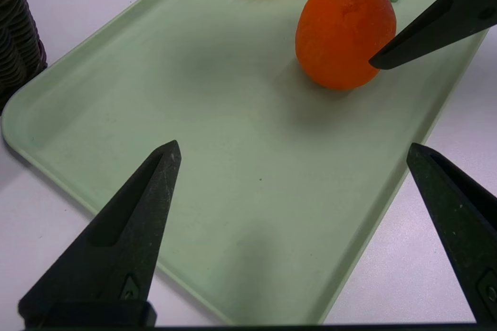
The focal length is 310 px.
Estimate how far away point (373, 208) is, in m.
0.23
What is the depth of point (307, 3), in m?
0.22
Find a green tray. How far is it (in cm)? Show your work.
Position in the image: (184, 73)
Endpoints: (97, 32), (391, 198)
Size in pixels = sqrt((391 - 97)^2 + (198 - 32)^2) = 338 px
Physical size ≈ 27.4 cm
Distance from the camera = focal length * physical size / size in pixels = 310 * 27.4 / 338 = 25.1 cm
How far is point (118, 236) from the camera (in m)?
0.08
